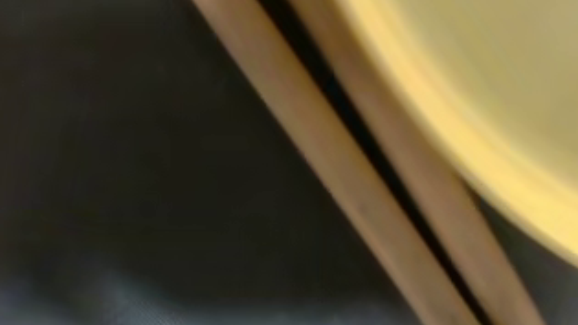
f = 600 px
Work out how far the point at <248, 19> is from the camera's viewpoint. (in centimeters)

Estimated at 9.1 centimeters.

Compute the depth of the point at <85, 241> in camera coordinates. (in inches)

About 3.7 inches.

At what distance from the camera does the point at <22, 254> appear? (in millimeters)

92 millimeters, roughly.

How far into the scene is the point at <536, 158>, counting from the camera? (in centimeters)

I'd estimate 10.2 centimeters.

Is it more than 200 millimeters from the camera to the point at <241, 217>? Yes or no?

No

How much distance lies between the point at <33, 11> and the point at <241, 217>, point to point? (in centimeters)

Around 4.5 centimeters, point to point.

